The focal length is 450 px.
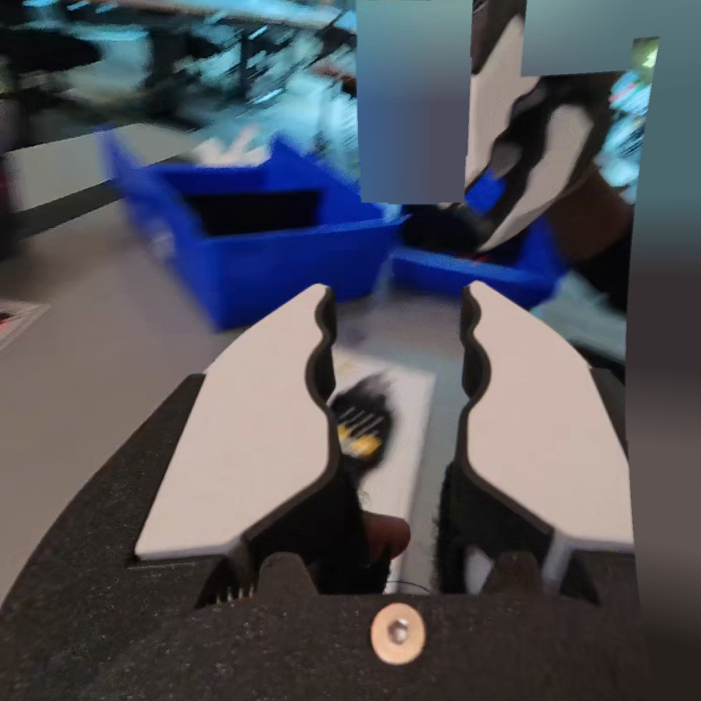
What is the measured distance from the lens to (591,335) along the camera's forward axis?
64.0 cm

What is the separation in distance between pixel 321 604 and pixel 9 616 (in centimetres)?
3.9

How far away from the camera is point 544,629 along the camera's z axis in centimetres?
5.0

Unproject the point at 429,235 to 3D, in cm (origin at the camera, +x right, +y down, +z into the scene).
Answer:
(11.9, -16.9, 63.5)

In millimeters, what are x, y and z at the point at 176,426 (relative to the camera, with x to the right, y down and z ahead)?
(-30, 13, 87)

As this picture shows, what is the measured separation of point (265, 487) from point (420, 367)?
1.228 ft

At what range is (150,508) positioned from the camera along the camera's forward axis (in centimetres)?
7.3

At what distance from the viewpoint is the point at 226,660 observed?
0.171 feet

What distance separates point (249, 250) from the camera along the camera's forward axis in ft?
1.253

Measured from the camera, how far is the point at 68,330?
406 mm

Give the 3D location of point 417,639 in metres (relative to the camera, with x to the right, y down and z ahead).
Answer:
(0.008, 0.032, 0.053)

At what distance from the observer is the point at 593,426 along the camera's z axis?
3.00 inches

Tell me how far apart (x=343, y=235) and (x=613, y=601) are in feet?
1.311

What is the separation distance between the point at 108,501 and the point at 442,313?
0.480 meters

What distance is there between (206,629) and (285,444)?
0.099 feet

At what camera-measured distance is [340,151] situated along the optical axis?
3.402 meters

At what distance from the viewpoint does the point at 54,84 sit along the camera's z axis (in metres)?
2.533
